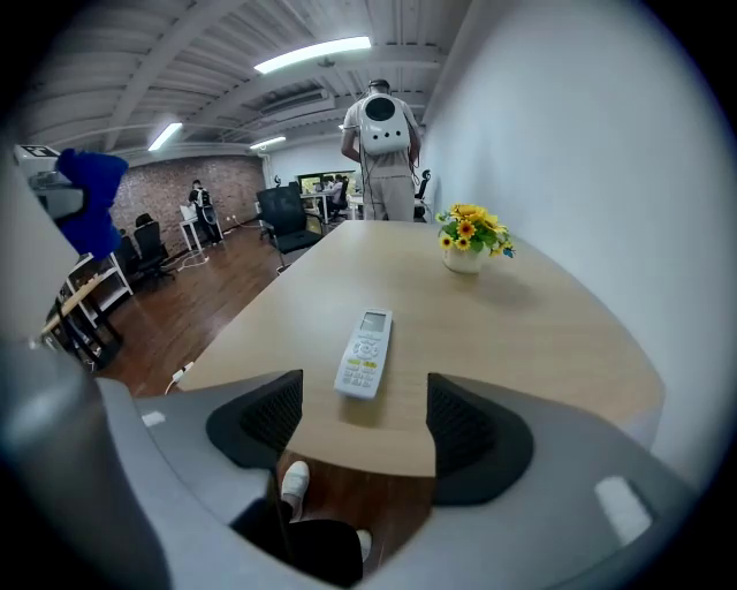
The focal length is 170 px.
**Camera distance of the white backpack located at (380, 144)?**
87.0 centimetres

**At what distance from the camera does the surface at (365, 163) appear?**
96.5 centimetres

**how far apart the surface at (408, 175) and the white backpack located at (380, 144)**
25.7 centimetres

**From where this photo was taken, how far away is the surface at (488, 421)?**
4.2 centimetres

